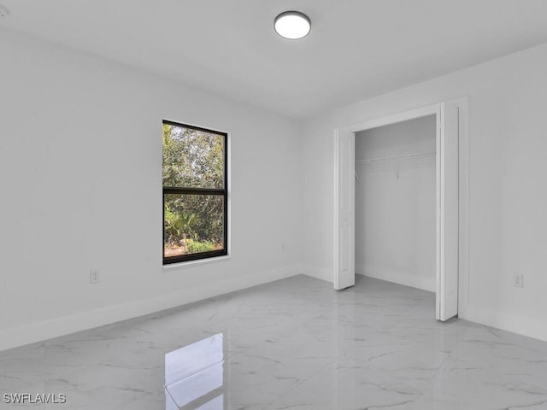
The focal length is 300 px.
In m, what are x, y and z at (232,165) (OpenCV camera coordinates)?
(-0.53, -0.51, 3.92)

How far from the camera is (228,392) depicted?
1835 millimetres

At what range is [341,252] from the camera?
3.90m

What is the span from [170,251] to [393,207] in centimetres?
299

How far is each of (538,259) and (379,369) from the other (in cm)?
173

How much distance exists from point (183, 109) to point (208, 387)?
2759 mm

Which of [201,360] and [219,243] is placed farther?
[219,243]

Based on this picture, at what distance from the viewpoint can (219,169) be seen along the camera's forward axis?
388 cm

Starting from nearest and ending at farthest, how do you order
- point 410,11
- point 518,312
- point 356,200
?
point 410,11, point 518,312, point 356,200

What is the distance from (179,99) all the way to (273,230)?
7.03 ft

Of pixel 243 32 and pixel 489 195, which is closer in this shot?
pixel 243 32

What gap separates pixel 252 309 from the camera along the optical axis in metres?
3.24

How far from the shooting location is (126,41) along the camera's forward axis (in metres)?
2.54

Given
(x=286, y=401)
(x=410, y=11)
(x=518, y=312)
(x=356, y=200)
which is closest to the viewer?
(x=286, y=401)

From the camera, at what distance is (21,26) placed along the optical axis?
2336 mm

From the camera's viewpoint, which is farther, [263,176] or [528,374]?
[263,176]

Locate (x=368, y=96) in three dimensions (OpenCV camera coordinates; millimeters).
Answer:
(1187, -1358, 3771)

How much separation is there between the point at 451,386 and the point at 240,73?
124 inches

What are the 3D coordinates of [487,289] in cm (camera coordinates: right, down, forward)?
(201, 79, 285)

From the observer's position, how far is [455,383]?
1.93m

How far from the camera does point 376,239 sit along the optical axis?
4.41 metres

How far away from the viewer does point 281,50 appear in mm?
2670

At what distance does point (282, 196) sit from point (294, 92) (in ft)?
4.99
